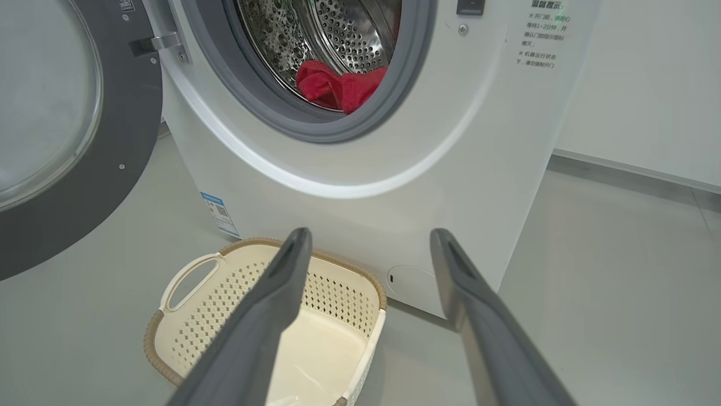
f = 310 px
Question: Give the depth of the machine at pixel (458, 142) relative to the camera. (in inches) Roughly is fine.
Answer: 12

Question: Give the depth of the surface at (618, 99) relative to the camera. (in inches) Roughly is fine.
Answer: 27

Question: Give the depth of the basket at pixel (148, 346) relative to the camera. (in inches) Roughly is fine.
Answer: 13

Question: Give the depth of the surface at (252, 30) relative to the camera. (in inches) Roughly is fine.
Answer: 18

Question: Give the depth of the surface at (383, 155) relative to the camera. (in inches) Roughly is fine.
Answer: 14

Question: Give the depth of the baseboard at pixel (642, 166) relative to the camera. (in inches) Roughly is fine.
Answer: 29

